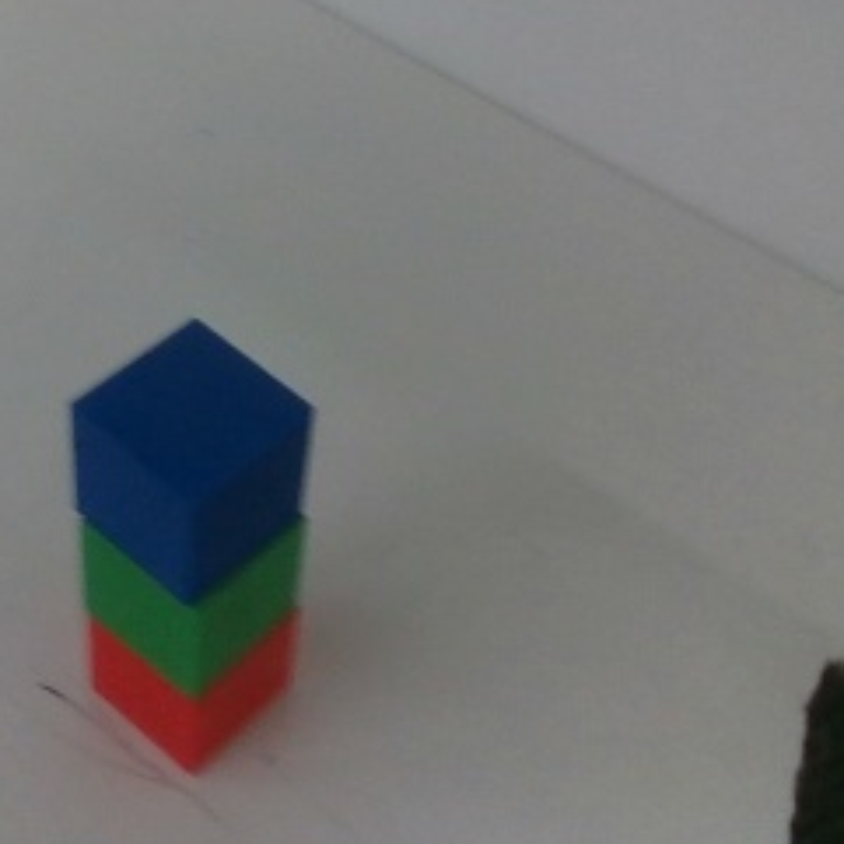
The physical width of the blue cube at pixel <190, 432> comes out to 7 centimetres.
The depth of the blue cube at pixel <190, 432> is 44 centimetres.
